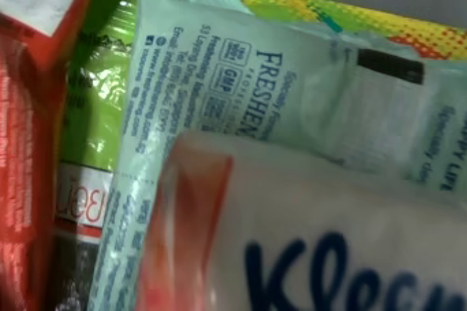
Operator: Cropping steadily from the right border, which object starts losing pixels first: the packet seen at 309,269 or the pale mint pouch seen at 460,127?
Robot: The pale mint pouch
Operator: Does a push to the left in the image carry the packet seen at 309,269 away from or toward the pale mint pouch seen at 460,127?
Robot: Away from
